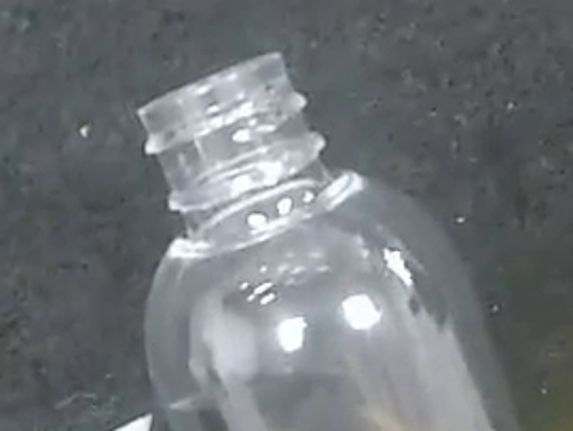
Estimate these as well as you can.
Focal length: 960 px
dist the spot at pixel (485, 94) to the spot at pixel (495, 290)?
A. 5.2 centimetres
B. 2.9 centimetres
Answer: B
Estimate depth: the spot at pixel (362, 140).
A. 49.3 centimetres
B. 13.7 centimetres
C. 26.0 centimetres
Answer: B
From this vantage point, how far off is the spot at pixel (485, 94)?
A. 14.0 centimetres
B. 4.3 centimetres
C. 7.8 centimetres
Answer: A
